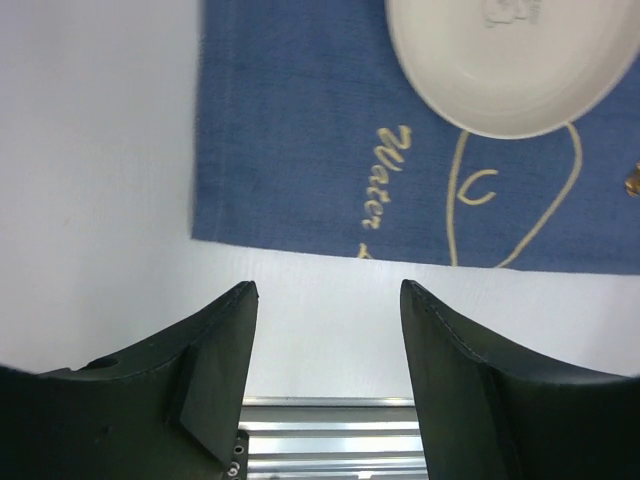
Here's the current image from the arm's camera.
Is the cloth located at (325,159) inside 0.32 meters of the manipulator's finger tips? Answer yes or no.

Yes.

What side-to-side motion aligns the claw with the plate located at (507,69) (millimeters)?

137 millimeters right.

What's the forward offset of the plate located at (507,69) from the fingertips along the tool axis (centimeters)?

21.2 centimeters.

